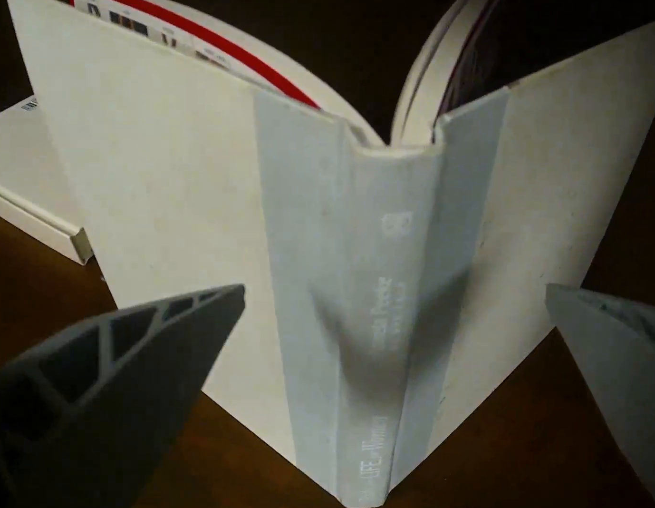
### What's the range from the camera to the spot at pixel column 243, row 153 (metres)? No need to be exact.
0.12 m

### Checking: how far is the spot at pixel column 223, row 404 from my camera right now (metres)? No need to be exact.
0.30 m

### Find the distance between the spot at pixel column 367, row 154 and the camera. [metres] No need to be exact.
0.10 m

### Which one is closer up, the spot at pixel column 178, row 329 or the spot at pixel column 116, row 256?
The spot at pixel column 178, row 329

